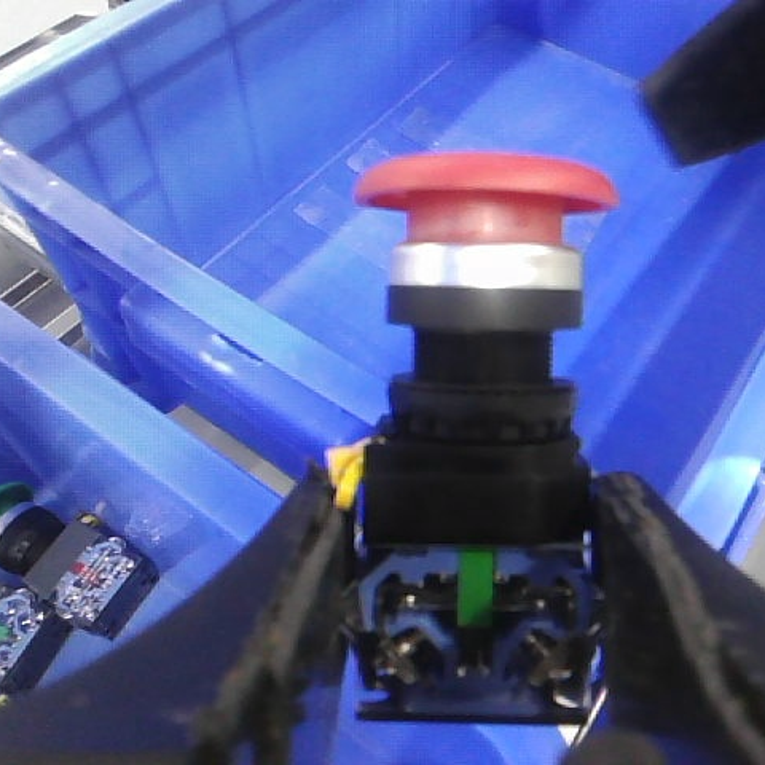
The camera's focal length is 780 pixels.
<question>Could you tell me the width of the red mushroom-capped push button at pixel [464, 198] (m)?</question>
<answer>0.012 m</answer>
<question>How long is the red mushroom-capped push button at pixel [464, 198] (m)?</question>
<answer>0.038 m</answer>
<question>Estimate depth: the red mushroom-capped push button at pixel [464, 198]. Give it in m.</question>
<answer>0.108 m</answer>
<question>camera to the smooth-walled blue plastic crate at pixel [182, 147] distance pls
Give it in m.</question>
<answer>0.395 m</answer>
